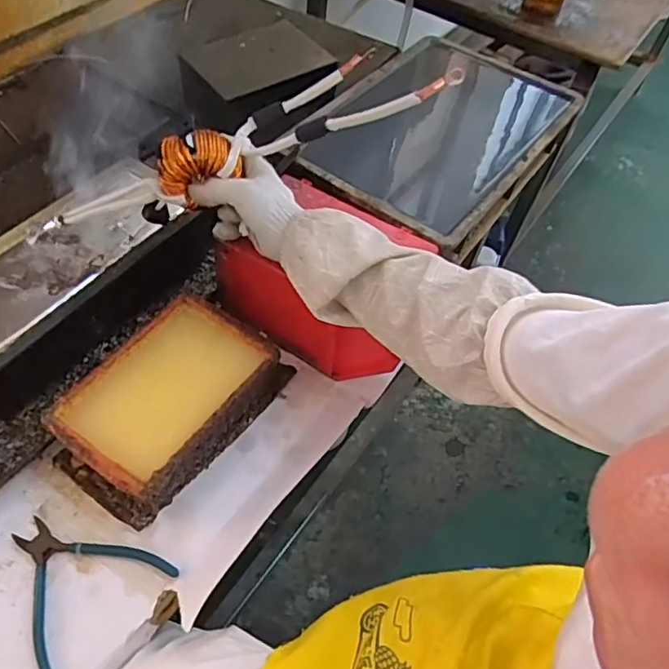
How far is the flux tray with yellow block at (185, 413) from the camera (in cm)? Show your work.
Opposite edges: (79, 486), (244, 324)
Real size ≈ 23.3 cm
Size in pixels = √((244 − 79)² + (486 − 324)²) = 231 px
Focal length ≈ 570 px
Depth = focal length × real size / size in pixels = 570 × 23.3 / 231 = 57.5 cm
